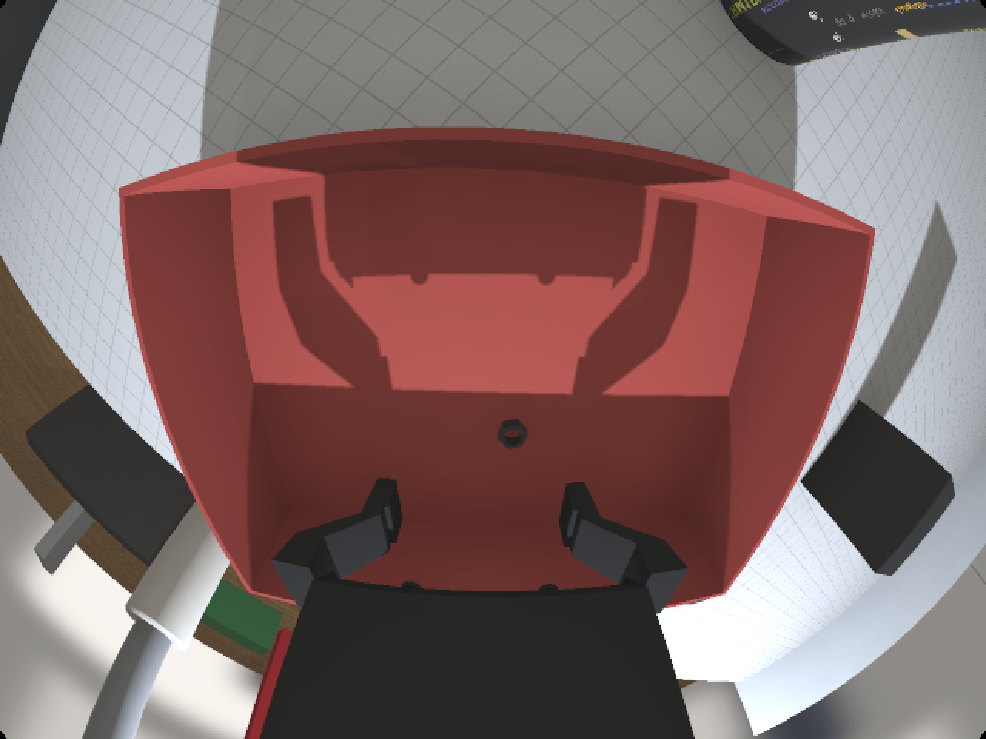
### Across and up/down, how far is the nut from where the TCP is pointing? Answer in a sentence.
You point straight at the nut after moving 1.4 cm right and 1.9 cm up.

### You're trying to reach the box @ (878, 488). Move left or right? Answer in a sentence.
Aligning the TCP with the box requires a shift to the right.

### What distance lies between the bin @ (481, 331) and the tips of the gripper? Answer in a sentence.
The straight-line distance between the gripper tips and the bin is 6.3 cm.

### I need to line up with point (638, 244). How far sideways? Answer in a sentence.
The off-center distance of point (638, 244) from the gripper centerline is 5.3 cm right.

